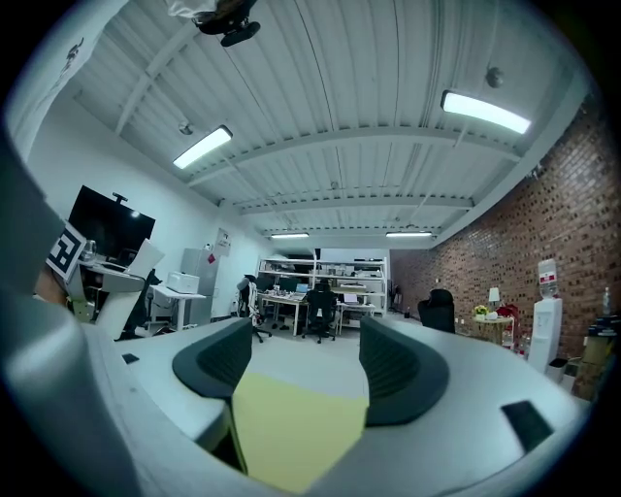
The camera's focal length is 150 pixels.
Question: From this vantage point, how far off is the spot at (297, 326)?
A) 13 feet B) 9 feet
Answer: B) 9 feet

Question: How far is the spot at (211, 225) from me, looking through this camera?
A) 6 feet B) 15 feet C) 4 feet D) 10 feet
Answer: D) 10 feet

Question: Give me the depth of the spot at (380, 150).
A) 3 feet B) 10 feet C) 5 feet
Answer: C) 5 feet

